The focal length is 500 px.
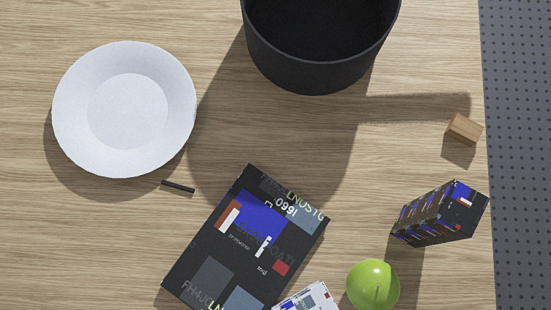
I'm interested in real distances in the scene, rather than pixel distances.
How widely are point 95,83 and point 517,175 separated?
123.4 centimetres

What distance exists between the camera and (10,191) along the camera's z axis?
659mm

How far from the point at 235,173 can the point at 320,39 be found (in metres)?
0.229

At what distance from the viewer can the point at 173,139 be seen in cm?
66.4

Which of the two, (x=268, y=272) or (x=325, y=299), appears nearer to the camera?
(x=325, y=299)

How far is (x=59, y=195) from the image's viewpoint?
2.161 ft

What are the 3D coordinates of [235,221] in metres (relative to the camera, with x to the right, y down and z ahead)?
(-0.052, 0.086, 0.638)

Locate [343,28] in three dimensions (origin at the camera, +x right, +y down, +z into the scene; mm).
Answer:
(98, -182, 717)

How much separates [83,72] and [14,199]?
0.633ft

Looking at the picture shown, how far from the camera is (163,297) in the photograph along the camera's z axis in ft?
2.067

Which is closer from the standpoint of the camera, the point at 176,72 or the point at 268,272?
the point at 268,272

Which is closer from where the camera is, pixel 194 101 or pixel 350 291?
pixel 350 291

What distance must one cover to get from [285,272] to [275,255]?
24 millimetres

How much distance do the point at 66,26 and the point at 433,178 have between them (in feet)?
1.841

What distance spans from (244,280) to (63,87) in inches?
14.04

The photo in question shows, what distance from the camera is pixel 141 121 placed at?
68.0 cm

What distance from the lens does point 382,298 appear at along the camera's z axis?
1.892 ft

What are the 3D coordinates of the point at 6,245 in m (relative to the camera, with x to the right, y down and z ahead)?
(-0.348, 0.117, 0.643)

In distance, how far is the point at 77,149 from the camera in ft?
2.161

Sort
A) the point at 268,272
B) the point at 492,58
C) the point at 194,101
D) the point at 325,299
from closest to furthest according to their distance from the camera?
1. the point at 325,299
2. the point at 268,272
3. the point at 194,101
4. the point at 492,58

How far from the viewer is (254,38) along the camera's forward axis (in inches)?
24.14

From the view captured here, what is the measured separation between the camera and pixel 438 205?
483mm

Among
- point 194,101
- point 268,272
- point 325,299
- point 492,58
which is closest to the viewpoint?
point 325,299
